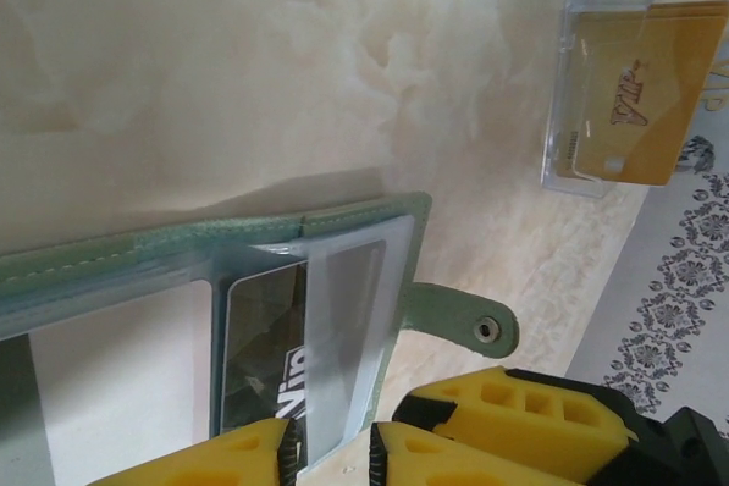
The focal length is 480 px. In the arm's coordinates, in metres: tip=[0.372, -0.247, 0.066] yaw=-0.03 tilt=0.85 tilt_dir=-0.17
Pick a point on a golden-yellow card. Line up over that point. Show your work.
Golden-yellow card: pixel (636, 94)
Going straight down, the gripper lands at: (218, 355)
Gap right in the image ≈ 0.221 m
Gap up in the image ≈ 0.030 m
Image right, in the arm's axes = (cos(yaw), sin(yaw)) = (cos(-0.03), sin(-0.03)) = (1.000, -0.030)
Image up, in the arm's axes = (-sin(yaw), cos(yaw)) = (0.030, 1.000)
Move = gap right · image right + gap up · image up = 0.221 · (1.000, -0.030) + 0.030 · (0.030, 1.000) = (0.222, 0.023) m
Goal = tip + move = (0.372, -0.247) + (0.222, 0.023) = (0.594, -0.224) m
Length of the move = √(0.222² + 0.023²) = 0.223 m
Lined up to begin with (within 0.02 m)? 0.223 ≥ 0.02, so no
